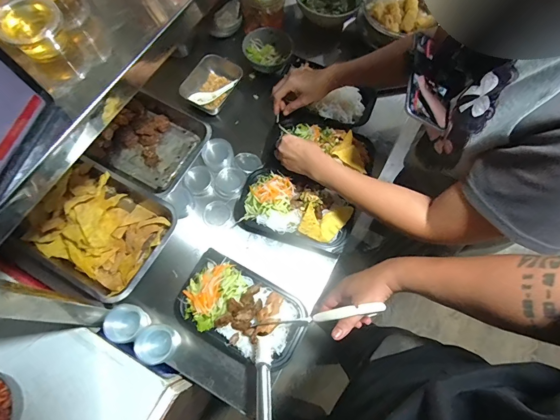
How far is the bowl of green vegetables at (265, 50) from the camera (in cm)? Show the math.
Edges: (241, 48), (293, 48)
Physical size ~ 12.2 cm
Size in pixels = 293 - 241 = 52 px
Focal length ~ 340 px
Depth = focal length * physical size / size in pixels = 340 * 12.2 / 52 = 79.8 cm
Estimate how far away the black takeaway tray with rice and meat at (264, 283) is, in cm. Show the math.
Edges: (186, 280), (296, 347)
Physical size ~ 22.5 cm
Size in pixels = sqrt((296 - 186)**2 + (347 - 280)**2) = 129 px
Depth = focal length * physical size / size in pixels = 340 * 22.5 / 129 = 59.3 cm
